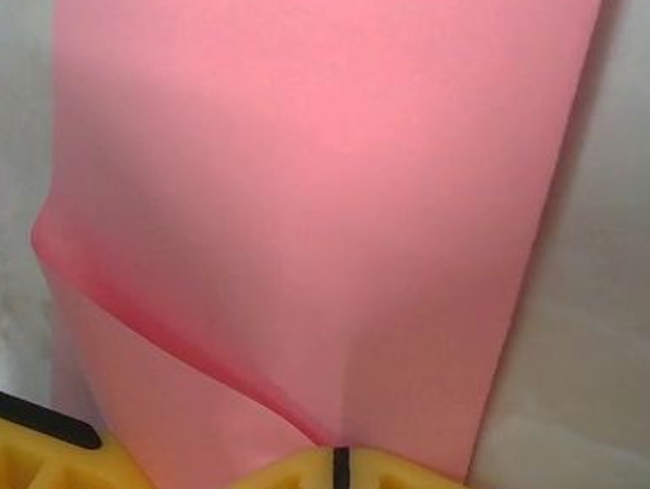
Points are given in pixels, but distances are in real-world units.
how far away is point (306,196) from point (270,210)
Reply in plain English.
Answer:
Around 0.8 cm.
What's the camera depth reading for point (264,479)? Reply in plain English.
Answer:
I'd estimate 8.1 cm.
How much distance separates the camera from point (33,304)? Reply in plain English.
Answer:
Its depth is about 15.4 cm.
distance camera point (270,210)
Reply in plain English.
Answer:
About 9.7 cm from the camera.
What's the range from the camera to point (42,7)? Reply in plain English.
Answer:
Around 12.5 cm.
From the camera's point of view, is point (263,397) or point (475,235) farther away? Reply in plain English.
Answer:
Probably point (263,397).
